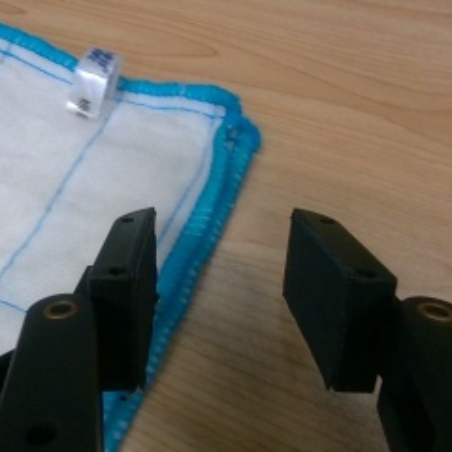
The photo shows the small white label, relative to the blue hem, on the left.
Vertical direction in the photo, the small white label to the blue hem: down.
